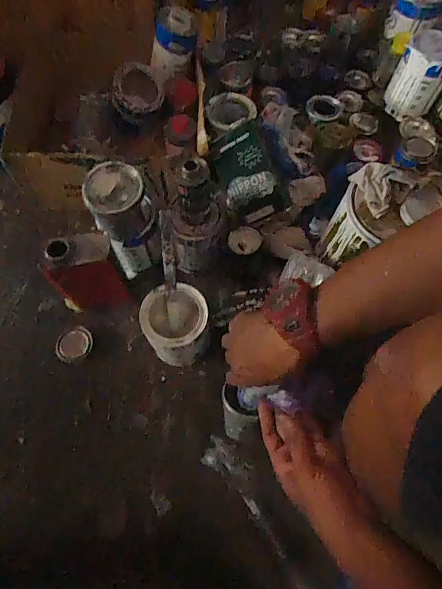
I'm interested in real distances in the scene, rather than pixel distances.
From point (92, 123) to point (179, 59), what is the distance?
225mm

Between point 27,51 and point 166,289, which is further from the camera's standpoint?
point 27,51

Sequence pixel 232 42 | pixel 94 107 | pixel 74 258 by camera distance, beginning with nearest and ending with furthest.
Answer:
1. pixel 74 258
2. pixel 94 107
3. pixel 232 42

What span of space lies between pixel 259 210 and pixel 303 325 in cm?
41.7

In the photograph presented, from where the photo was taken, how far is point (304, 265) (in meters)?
0.447

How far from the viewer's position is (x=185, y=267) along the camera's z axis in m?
0.726

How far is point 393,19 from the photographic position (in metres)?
0.839

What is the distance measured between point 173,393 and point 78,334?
0.687 feet

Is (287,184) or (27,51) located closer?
(287,184)

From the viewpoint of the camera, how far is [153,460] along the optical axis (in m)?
0.616

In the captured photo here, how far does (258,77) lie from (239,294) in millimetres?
546

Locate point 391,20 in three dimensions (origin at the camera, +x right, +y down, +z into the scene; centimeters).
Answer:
(39.2, -63.2, 84.6)

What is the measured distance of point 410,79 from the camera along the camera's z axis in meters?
0.760

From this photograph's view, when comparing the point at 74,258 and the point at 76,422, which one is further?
the point at 76,422

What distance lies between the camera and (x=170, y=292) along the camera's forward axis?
59.1 cm

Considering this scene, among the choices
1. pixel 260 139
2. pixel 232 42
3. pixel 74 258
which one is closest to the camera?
pixel 74 258

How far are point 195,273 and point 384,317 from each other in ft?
1.513

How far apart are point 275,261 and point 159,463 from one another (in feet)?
1.382

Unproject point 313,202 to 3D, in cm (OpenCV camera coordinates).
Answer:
(19.0, -18.9, 75.8)

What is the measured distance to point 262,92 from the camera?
85.6 cm

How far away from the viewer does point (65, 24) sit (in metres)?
0.781

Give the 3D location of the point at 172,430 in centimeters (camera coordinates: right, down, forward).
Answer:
(-8.4, 23.4, 63.1)

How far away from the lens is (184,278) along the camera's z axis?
2.383 feet
